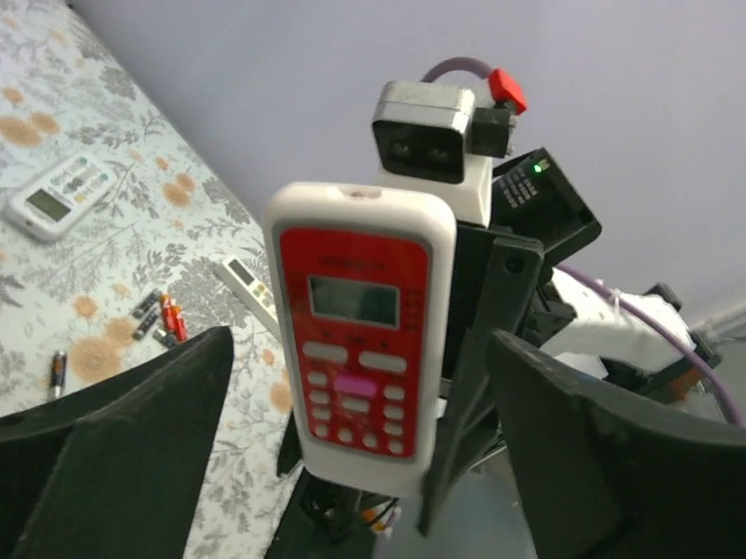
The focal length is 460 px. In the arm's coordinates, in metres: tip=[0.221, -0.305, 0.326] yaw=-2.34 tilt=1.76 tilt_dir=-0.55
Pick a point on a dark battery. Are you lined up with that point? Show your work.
Dark battery: pixel (152, 299)
Spot straight below the gripper: (325, 362)
Offset right in the picture ≈ -0.015 m
Offset up in the picture ≈ 0.270 m
Picture right, in the arm's axes = (cos(yaw), sin(yaw)) = (cos(-2.34), sin(-2.34)) = (-0.696, -0.718)
Picture up, in the arm's axes = (-sin(yaw), cos(yaw)) = (0.718, -0.696)
Move = offset right · picture right + offset up · picture up = -0.015 · (-0.696, -0.718) + 0.270 · (0.718, -0.696) = (0.204, -0.177) m
Goal = tip + move = (0.221, -0.305) + (0.204, -0.177) = (0.425, -0.482) m
Length of the move = √(0.204² + (-0.177)²) = 0.270 m
Lined up (within 0.02 m)? 0.270 ≥ 0.02, so no
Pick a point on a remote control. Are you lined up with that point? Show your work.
Remote control: pixel (55, 200)
Spot straight below the gripper: (325, 362)
Offset right in the picture ≈ -0.142 m
Offset up in the picture ≈ 0.285 m
Picture right, in the arm's axes = (cos(yaw), sin(yaw)) = (cos(-2.34), sin(-2.34)) = (-0.696, -0.718)
Picture up, in the arm's axes = (-sin(yaw), cos(yaw)) = (0.718, -0.696)
Move = offset right · picture right + offset up · picture up = -0.142 · (-0.696, -0.718) + 0.285 · (0.718, -0.696) = (0.303, -0.096) m
Goal = tip + move = (0.221, -0.305) + (0.303, -0.096) = (0.524, -0.401) m
Length of the move = √(0.303² + (-0.096)²) = 0.318 m
Lined up (within 0.02 m)? 0.318 ≥ 0.02, so no
